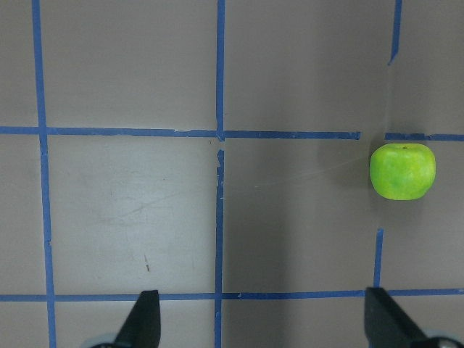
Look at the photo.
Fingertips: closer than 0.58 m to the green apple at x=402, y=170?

yes

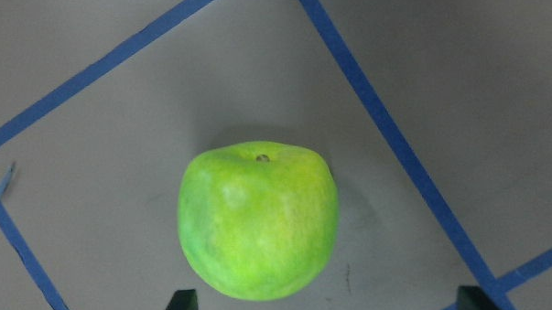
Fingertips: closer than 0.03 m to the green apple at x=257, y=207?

no

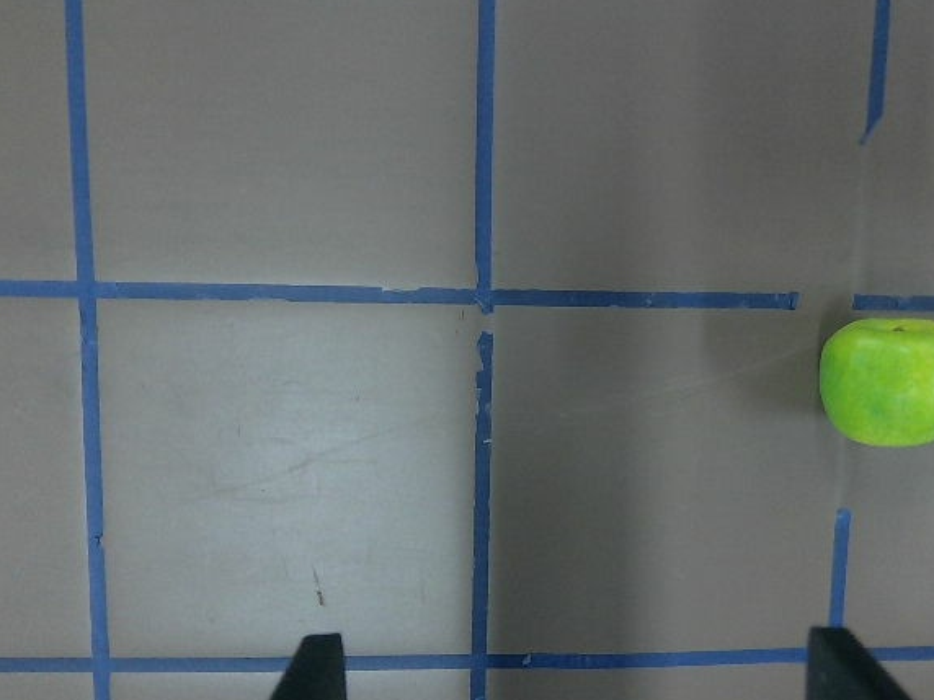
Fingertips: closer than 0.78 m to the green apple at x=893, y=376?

yes

